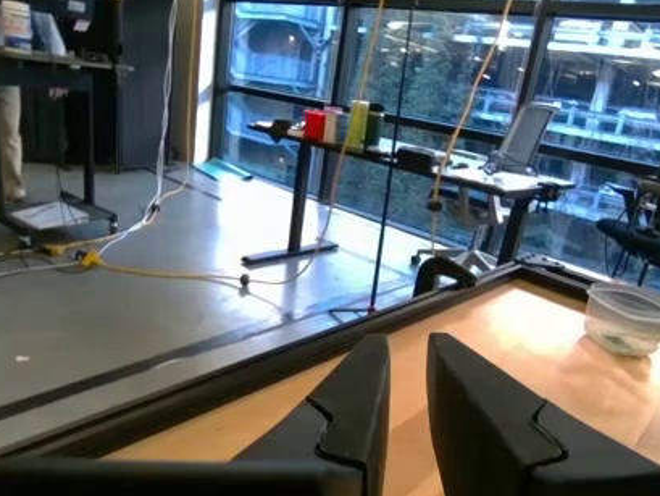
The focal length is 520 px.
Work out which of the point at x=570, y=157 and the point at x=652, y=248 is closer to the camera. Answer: The point at x=652, y=248
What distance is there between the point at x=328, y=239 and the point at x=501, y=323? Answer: 9.4 ft
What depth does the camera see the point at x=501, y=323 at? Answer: 2.1 ft
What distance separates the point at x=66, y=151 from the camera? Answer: 12.6 ft
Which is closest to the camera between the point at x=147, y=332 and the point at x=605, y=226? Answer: The point at x=147, y=332
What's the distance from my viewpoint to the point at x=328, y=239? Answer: 11.4 ft
